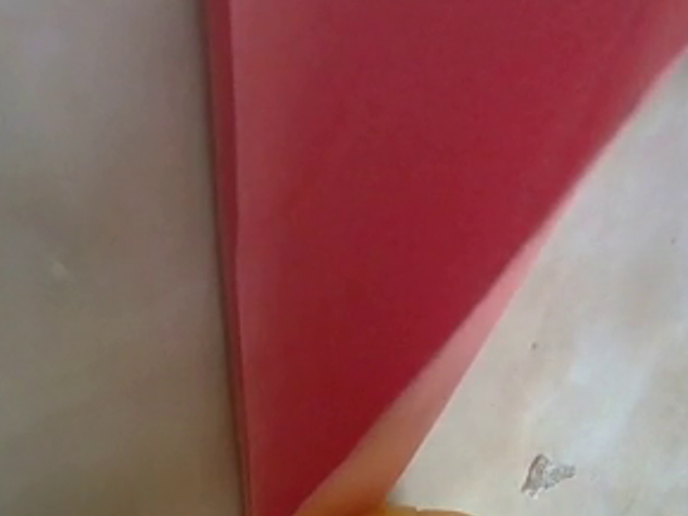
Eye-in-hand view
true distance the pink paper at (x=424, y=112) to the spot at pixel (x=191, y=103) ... 16 mm.
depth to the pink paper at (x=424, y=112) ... 60 mm.
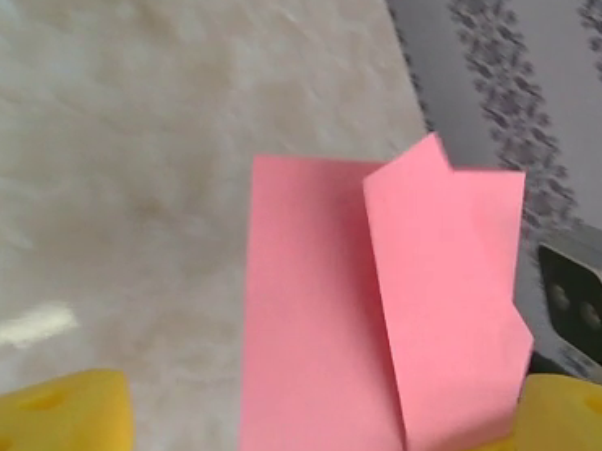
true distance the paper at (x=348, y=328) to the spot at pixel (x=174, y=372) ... 219 mm.
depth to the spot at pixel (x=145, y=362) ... 373 mm.
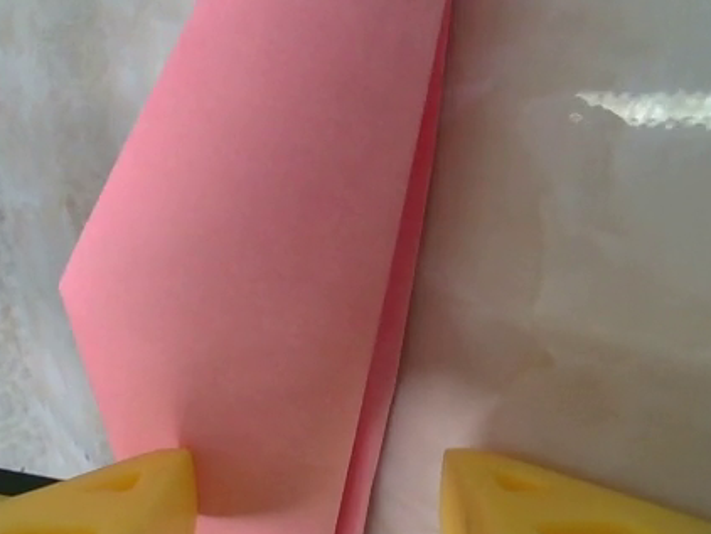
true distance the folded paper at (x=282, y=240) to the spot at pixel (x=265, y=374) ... 21 mm.
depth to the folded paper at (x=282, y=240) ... 89 mm.
